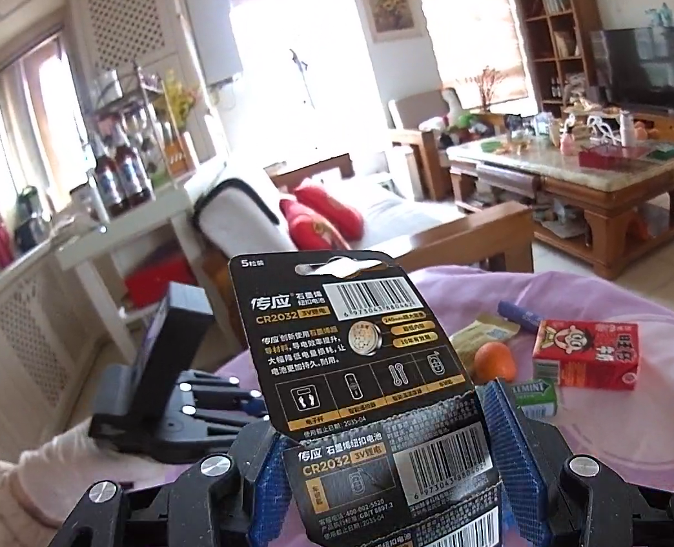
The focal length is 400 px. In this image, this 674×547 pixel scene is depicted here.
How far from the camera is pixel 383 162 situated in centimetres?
368.4

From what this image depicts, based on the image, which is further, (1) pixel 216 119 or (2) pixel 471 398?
(1) pixel 216 119

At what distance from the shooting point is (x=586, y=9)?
2731 mm

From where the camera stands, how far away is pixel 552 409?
0.257 meters

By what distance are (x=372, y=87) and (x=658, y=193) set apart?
8.892 ft

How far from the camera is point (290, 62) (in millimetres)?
3205

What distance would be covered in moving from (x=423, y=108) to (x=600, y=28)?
211.9 centimetres

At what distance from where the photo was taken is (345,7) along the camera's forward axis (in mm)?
3140

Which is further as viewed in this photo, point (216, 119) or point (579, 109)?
point (216, 119)

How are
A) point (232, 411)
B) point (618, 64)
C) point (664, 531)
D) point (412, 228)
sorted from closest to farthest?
point (664, 531)
point (232, 411)
point (412, 228)
point (618, 64)

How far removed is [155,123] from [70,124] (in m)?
1.892

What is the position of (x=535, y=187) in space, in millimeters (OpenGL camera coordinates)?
(966, 441, -1776)

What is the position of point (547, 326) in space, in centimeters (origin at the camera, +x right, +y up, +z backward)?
(17.6, -4.4, -30.2)

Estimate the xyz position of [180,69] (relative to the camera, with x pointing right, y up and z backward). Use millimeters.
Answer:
(-901, 1129, -1902)

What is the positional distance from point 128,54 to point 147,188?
4.382 ft

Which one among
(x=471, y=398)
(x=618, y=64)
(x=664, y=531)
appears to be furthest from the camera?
(x=618, y=64)

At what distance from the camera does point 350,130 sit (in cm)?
353.0

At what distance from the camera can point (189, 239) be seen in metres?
1.100

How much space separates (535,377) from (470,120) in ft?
10.951

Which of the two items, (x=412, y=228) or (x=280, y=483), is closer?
(x=280, y=483)

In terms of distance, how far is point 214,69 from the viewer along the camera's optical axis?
2781 millimetres

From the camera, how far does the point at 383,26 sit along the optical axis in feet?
10.713

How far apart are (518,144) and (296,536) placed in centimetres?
235.1
